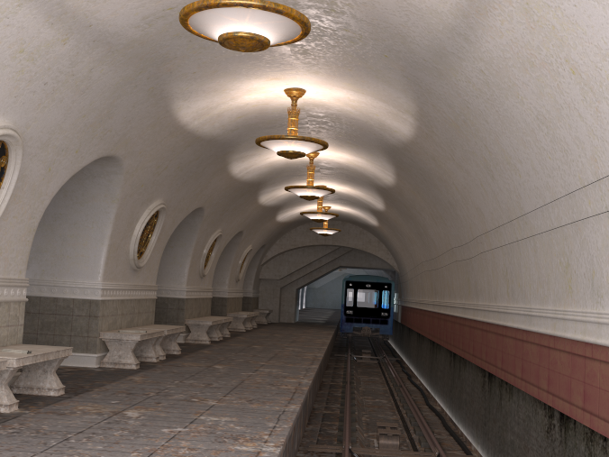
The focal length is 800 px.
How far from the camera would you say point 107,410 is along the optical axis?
25.3ft

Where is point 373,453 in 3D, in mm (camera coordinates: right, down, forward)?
(958, 3132, 11097)

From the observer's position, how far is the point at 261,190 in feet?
62.8

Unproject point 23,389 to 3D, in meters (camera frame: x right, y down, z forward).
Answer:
(-2.99, 1.72, 8.51)

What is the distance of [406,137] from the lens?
37.9 ft

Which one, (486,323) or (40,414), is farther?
(486,323)

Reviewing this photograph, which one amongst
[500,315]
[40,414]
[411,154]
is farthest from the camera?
[411,154]

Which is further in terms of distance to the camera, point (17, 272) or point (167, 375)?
point (167, 375)

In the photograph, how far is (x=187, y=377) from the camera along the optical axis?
35.9ft

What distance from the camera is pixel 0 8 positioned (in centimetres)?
603

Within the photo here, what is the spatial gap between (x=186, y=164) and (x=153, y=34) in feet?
17.0

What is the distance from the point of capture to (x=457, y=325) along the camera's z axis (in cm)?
1457

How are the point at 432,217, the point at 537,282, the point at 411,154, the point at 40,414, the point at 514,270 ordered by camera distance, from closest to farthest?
the point at 40,414
the point at 537,282
the point at 514,270
the point at 411,154
the point at 432,217

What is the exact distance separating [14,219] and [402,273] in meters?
21.3

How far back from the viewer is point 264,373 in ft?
39.3

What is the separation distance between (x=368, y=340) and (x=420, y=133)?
33.6 metres

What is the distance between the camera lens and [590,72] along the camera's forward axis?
5.20 meters

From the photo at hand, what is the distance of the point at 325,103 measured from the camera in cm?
1158

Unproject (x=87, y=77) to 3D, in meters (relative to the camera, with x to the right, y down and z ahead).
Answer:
(-2.17, -1.51, 8.00)

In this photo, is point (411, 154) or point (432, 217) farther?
point (432, 217)

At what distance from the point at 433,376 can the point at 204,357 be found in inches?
273

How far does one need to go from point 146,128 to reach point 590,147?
6177 mm

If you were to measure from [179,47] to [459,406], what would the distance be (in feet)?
29.2
